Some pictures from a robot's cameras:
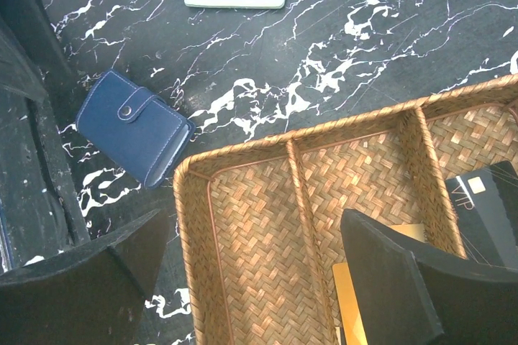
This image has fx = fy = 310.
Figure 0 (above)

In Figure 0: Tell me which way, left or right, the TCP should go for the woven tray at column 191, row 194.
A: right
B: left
B
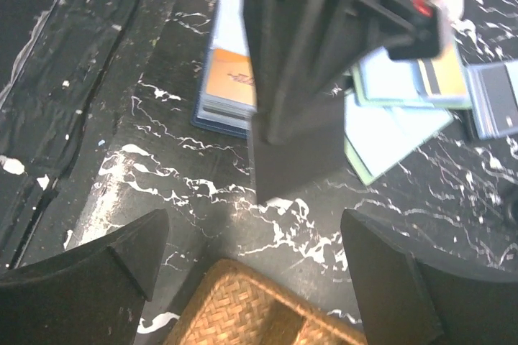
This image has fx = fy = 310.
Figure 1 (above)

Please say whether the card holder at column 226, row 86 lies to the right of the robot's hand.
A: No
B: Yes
A
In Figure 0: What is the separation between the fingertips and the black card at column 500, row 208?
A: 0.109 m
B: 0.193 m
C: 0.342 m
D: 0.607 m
B
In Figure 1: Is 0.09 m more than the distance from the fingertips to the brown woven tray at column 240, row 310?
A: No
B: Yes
A
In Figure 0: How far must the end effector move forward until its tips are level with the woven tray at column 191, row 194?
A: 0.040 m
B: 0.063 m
B
